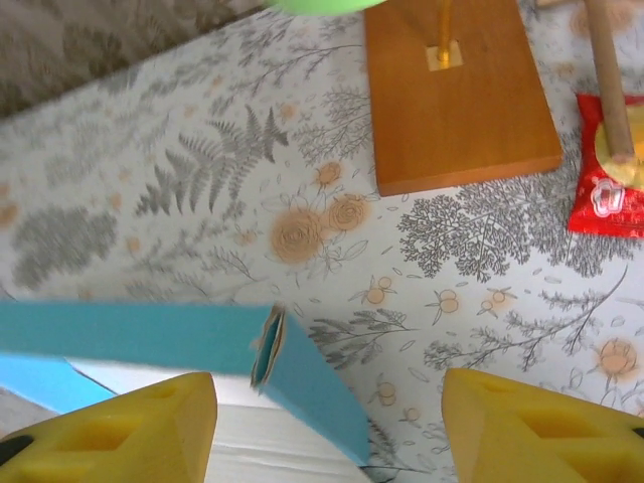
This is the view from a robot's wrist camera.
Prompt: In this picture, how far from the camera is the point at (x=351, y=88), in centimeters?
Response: Its depth is about 33.9 cm.

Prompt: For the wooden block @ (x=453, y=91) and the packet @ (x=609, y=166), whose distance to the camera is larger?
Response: That's the wooden block.

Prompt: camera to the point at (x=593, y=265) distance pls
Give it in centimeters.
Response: Around 23.5 cm.

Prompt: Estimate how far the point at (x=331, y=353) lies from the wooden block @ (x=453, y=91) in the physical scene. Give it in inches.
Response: I'd say 8.2 in.

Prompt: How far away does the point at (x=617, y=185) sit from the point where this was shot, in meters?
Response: Around 0.233 m.

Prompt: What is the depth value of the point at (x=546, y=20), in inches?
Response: Approximately 12.1 in.

